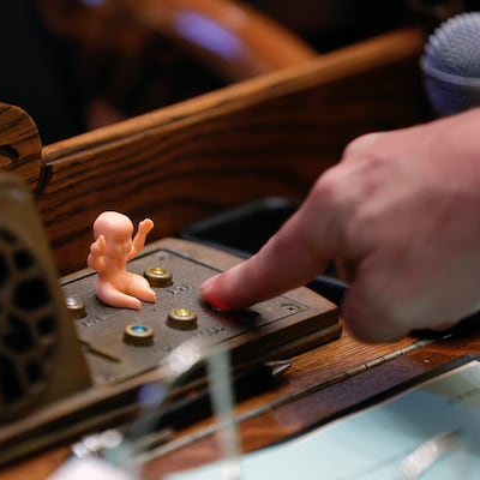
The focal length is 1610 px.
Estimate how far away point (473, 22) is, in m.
0.78
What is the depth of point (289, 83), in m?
0.84
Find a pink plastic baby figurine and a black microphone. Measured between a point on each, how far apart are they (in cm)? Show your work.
Pink plastic baby figurine: at (117, 261), depth ≈ 65.2 cm
Black microphone: at (454, 64), depth ≈ 77.4 cm
Difference across the image ≈ 18.6 cm
Depth difference = 77.4 − 65.2 = 12.2 cm
Straight-line distance = √(difference across the image² + depth difference²) = √(18.6² + 12.2²) = 22.2 cm
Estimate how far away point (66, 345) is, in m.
0.59
